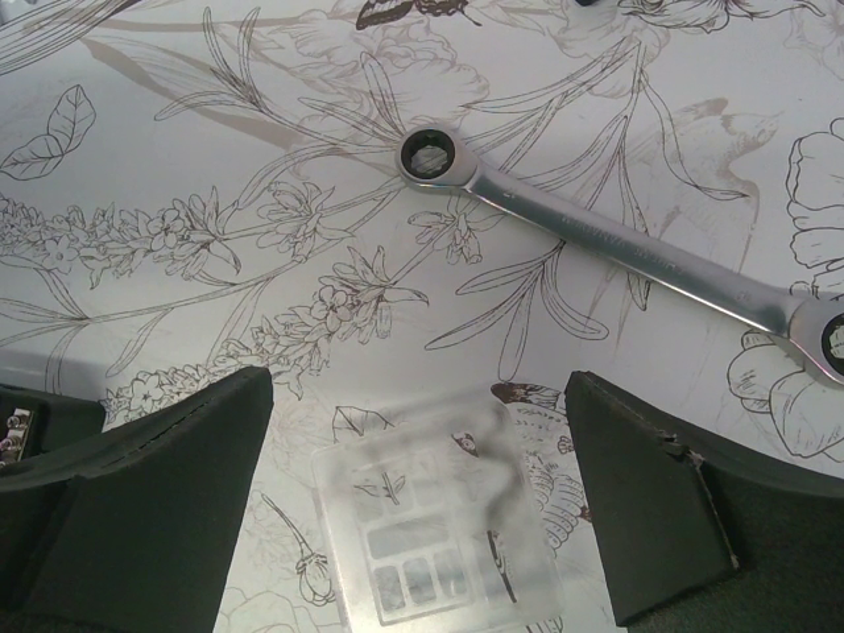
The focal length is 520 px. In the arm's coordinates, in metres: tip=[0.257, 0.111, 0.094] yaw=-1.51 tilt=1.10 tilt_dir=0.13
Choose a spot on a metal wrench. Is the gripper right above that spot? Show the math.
Metal wrench: pixel (807, 326)
Going straight down, the gripper lands at: (440, 402)
Error right in the image ≈ 0.154 m
Error up in the image ≈ 0.029 m
Image right, in the arm's axes = (cos(yaw), sin(yaw)) = (cos(-1.51), sin(-1.51)) = (0.061, -0.998)
Image up, in the arm's axes = (-sin(yaw), cos(yaw)) = (0.998, 0.061)
Move = error right × image right + error up × image up = 0.154 × (0.061, -0.998) + 0.029 × (0.998, 0.061) = (0.038, -0.152) m
New position = tip + move = (0.257, 0.111) + (0.038, -0.152) = (0.295, -0.041) m
Distance to move = √(0.038² + (-0.152)²) = 0.157 m
Lined up (within 0.02 m)? 0.157 ≥ 0.02, so no
